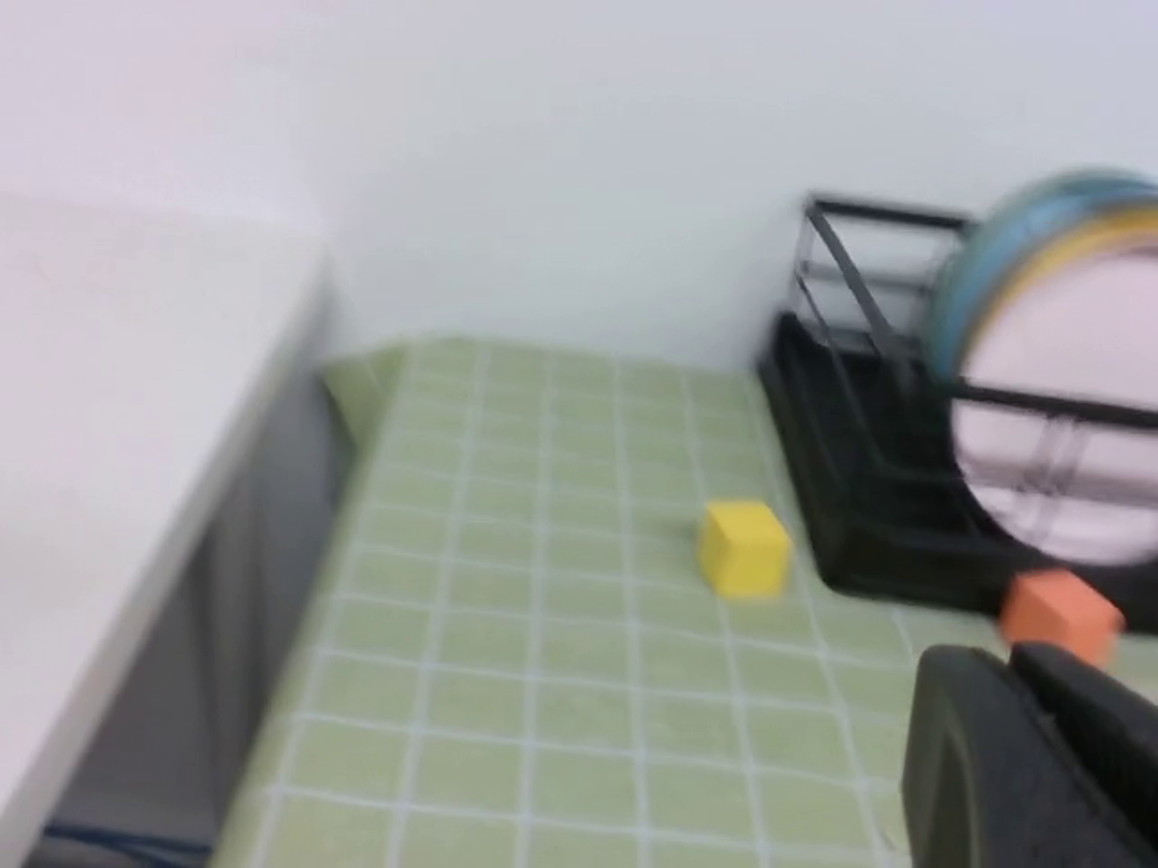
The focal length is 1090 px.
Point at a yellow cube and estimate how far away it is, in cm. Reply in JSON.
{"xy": [746, 547], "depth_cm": 58.5}
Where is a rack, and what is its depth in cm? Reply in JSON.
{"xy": [898, 528], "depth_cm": 60.9}
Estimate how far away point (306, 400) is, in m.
0.923
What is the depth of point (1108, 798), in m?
0.082
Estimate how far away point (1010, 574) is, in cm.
60.1
